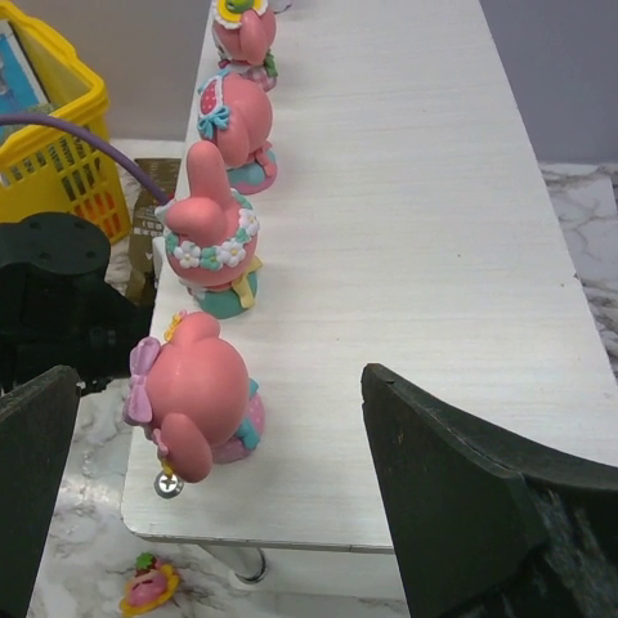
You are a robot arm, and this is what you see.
<question>fingertips—the pink bear toy at pixel (196, 402) distance, in centimeters?</question>
<answer>1.9 centimetres.</answer>
<question>Give the distance from the end effector fingertips to the small strawberry toy at pixel (155, 582). Answer in centimeters.</question>
<answer>38.7 centimetres.</answer>
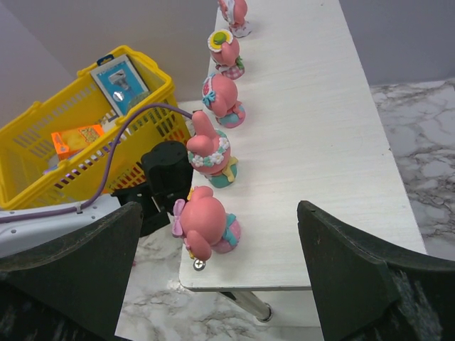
<question>fingertips—the pink bear at pixel (234, 10) distance, in centimeters?</question>
<answer>35.2 centimetres.</answer>
<question>Give the distance from the end effector fingertips to the bow at pixel (178, 231). Answer in centimeters.</question>
<answer>7.8 centimetres.</answer>
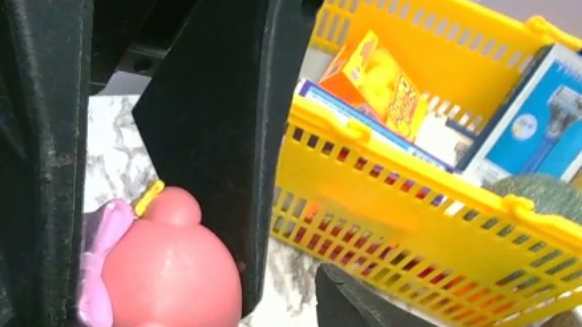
<question>fingertips—the pink bear toy at pixel (161, 291) distance, in centimeters?</question>
<answer>4.6 centimetres.</answer>
